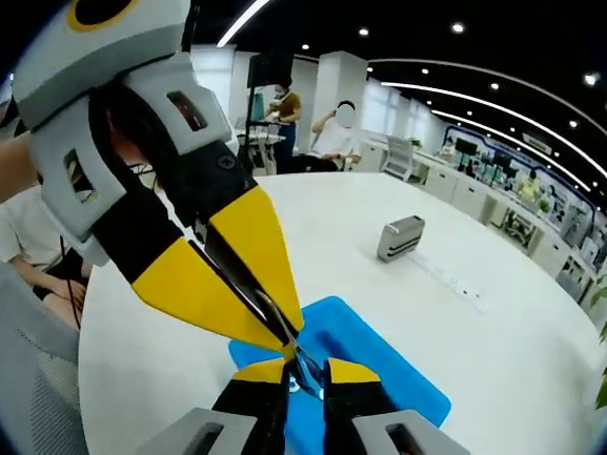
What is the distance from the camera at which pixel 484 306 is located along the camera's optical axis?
293mm

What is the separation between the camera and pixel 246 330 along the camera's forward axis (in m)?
0.061

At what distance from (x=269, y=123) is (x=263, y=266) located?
186.6 centimetres

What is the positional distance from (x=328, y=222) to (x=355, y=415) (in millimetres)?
460

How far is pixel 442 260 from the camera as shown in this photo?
0.418m

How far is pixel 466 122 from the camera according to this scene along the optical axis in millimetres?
4064

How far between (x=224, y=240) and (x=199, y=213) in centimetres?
1.2

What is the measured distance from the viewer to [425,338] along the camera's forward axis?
0.238 m

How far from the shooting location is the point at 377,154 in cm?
262.2

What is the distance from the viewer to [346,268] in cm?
35.9

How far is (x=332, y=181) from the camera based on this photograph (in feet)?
2.662

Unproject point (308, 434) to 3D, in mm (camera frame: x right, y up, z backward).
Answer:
(4, -180, -131)

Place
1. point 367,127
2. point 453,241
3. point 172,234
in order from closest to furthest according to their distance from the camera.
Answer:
point 172,234, point 453,241, point 367,127

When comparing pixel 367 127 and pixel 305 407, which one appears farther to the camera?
pixel 367 127

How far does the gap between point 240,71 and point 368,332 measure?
4.477 metres

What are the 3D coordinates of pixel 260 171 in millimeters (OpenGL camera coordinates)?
(-460, 604, -2313)

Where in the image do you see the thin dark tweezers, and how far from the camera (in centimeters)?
(289, 336), 7.0 centimeters

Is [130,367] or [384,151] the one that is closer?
[130,367]
